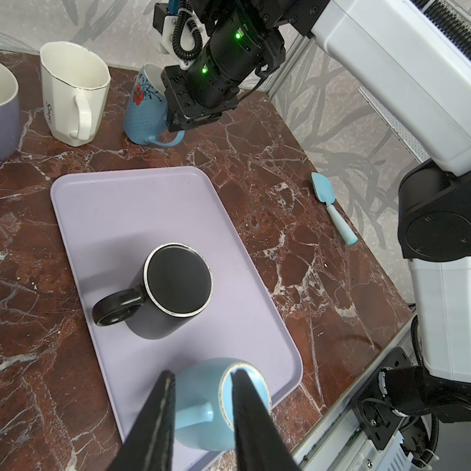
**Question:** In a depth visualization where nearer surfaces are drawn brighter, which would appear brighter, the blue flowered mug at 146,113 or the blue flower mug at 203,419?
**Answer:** the blue flower mug

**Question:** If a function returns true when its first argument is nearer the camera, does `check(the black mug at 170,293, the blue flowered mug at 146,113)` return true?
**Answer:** yes

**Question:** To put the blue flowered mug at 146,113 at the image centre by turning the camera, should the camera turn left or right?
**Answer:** left

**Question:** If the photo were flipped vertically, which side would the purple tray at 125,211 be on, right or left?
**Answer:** left

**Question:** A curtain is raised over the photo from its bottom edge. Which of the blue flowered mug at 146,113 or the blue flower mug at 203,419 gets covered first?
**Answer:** the blue flower mug

